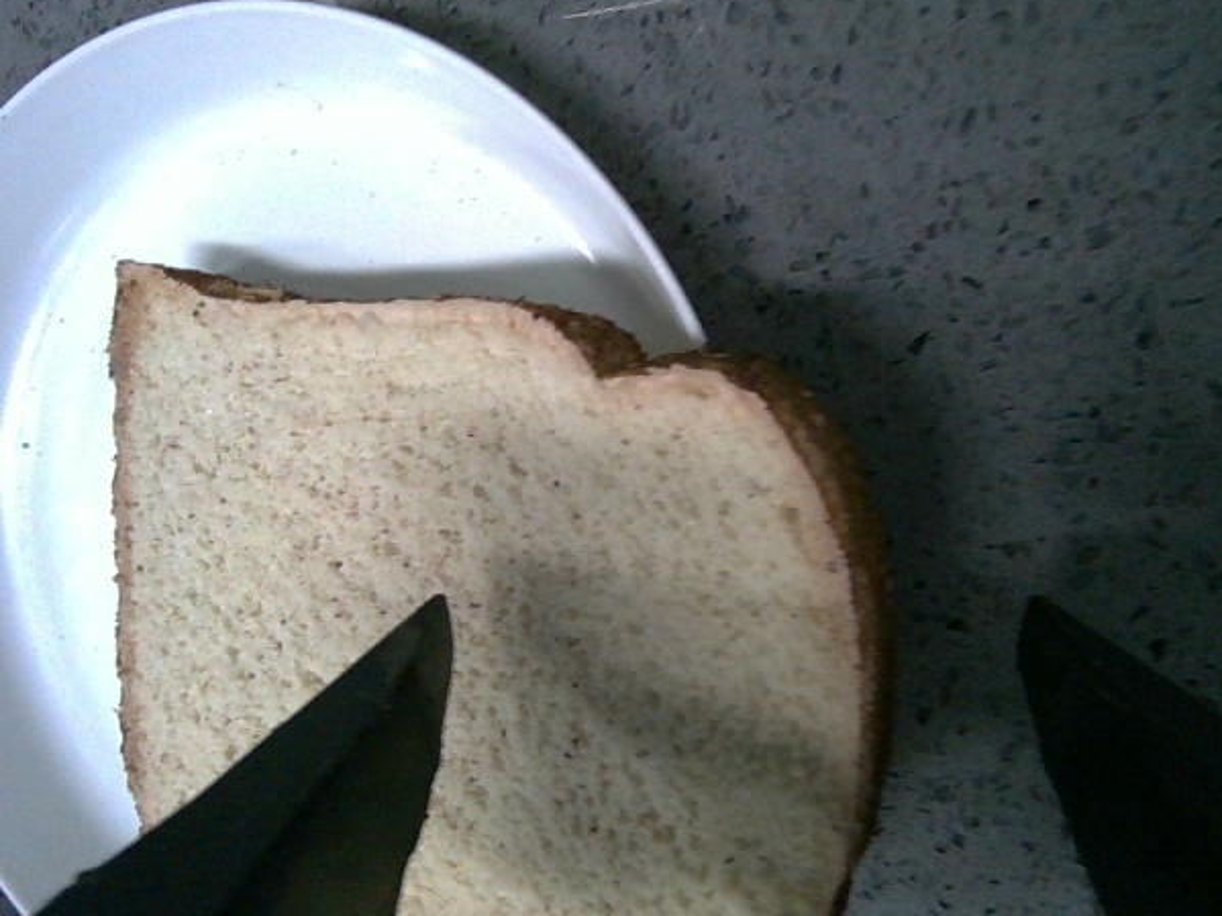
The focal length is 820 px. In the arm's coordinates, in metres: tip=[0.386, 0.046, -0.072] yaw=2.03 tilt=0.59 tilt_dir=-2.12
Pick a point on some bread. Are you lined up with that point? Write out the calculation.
Bread: pixel (649, 543)
Where the gripper would land: (717, 618)
Offset right in the picture ≈ -0.008 m
Offset up in the picture ≈ 0.009 m
Picture right, in the arm's axes = (cos(yaw), sin(yaw)) = (cos(2.03), sin(2.03)) = (-0.443, 0.896)
Picture up, in the arm's axes = (-sin(yaw), cos(yaw)) = (-0.896, -0.443)
Move = offset right · picture right + offset up · picture up = -0.008 · (-0.443, 0.896) + 0.009 · (-0.896, -0.443) = (-0.005, -0.011) m
Goal = tip + move = (0.386, 0.046) + (-0.005, -0.011) = (0.381, 0.035) m
Distance to move = √((-0.005)² + (-0.011)²) = 0.012 m
Lined up (within 0.02 m)? 0.012 < 0.02, so yes
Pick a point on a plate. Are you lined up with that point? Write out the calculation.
Plate: pixel (311, 149)
Where the gripper would land: (717, 618)
Offset right in the picture ≈ -0.078 m
Offset up in the picture ≈ 0.070 m
Picture right, in the arm's axes = (cos(yaw), sin(yaw)) = (cos(2.03), sin(2.03)) = (-0.443, 0.896)
Picture up, in the arm's axes = (-sin(yaw), cos(yaw)) = (-0.896, -0.443)
Move = offset right · picture right + offset up · picture up = -0.078 · (-0.443, 0.896) + 0.070 · (-0.896, -0.443) = (-0.028, -0.101) m
Goal = tip + move = (0.386, 0.046) + (-0.028, -0.101) = (0.358, -0.055) m
Distance to move = √((-0.028)² + (-0.101)²) = 0.105 m
Lined up (within 0.02 m)? 0.105 ≥ 0.02, so no
